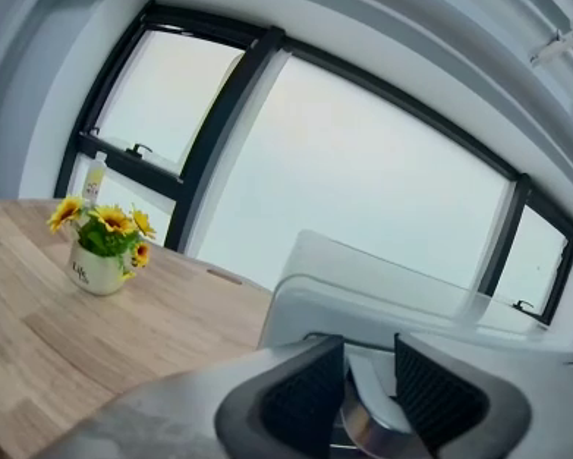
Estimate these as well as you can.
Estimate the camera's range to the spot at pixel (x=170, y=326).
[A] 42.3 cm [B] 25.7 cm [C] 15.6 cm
[A]
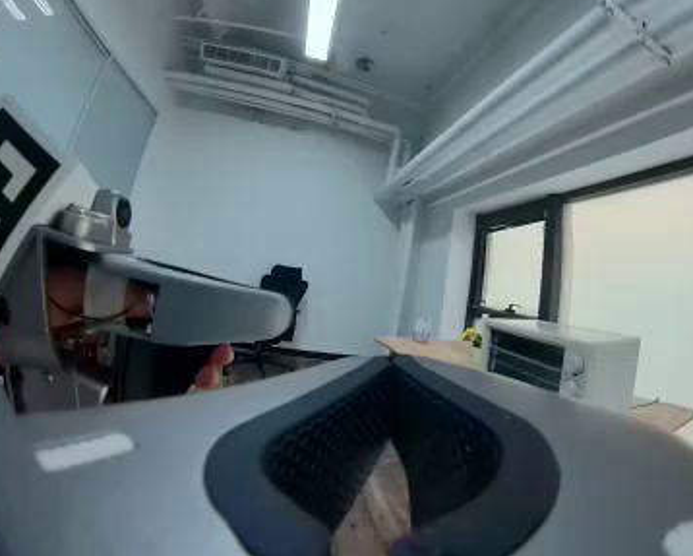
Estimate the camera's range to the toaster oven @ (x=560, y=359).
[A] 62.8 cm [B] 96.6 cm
[A]
